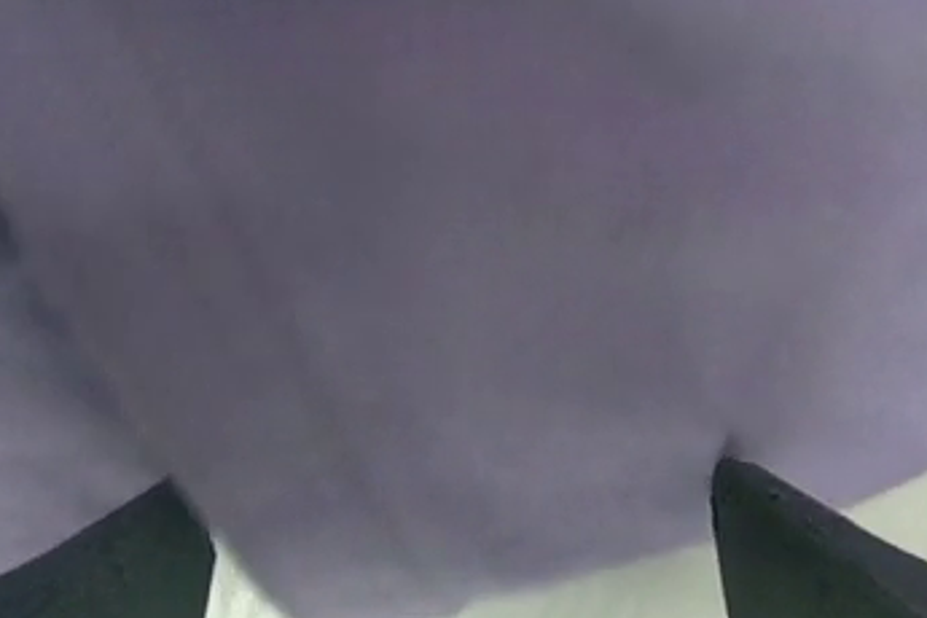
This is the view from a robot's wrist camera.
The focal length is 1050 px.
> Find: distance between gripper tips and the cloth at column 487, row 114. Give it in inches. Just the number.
2.1
